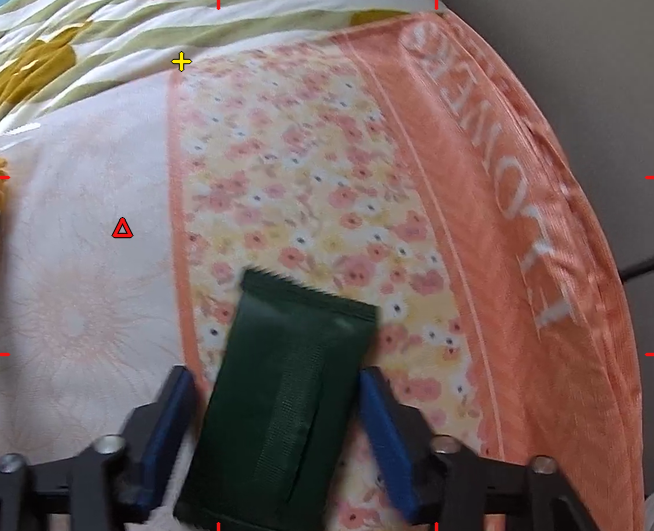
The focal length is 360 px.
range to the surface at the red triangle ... 130 millimeters
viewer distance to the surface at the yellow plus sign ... 405 millimeters
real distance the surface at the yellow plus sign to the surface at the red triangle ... 400 millimeters
